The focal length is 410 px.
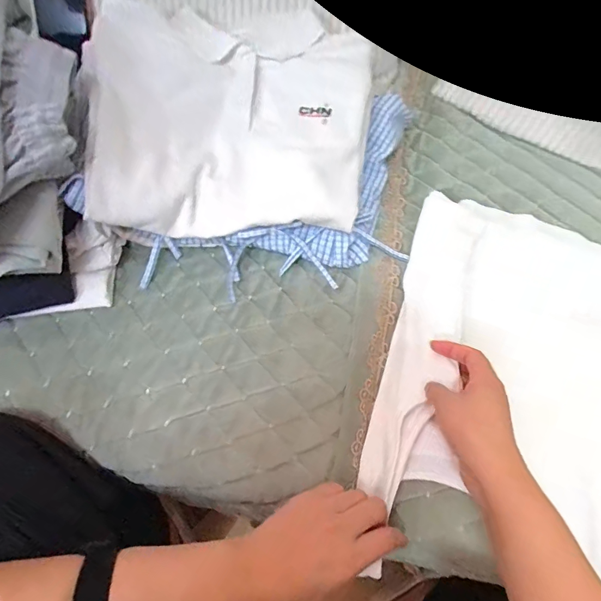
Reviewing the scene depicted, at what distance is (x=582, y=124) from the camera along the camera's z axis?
1.776ft

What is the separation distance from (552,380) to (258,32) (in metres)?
0.534

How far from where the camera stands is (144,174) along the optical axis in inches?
18.02

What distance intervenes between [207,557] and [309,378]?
184 mm

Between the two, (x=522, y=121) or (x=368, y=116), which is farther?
(x=522, y=121)

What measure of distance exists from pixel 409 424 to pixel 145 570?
9.76 inches

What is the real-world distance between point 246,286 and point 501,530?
1.093ft

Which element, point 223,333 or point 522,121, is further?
point 522,121

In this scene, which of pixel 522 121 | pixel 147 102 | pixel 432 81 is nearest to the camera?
pixel 147 102

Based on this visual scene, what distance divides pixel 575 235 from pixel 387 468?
1.214 ft

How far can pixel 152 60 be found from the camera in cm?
51.0

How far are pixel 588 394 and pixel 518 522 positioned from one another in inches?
8.08

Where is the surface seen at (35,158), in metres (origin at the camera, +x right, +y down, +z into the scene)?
(-0.245, -0.130, 0.394)

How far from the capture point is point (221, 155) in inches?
19.43

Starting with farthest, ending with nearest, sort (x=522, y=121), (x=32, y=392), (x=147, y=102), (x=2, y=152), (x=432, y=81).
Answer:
(x=432, y=81)
(x=522, y=121)
(x=147, y=102)
(x=32, y=392)
(x=2, y=152)

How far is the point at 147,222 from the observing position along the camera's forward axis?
0.452m

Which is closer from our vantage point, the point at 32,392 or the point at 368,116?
the point at 32,392

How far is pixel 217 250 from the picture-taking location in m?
0.508

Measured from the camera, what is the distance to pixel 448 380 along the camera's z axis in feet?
1.266

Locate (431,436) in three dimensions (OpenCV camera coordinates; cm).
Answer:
(12.5, 13.0, 38.2)

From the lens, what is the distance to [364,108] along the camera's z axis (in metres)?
0.504

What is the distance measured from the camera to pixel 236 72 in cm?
52.3

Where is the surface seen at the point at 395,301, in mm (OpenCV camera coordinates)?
(109, 2, 466)
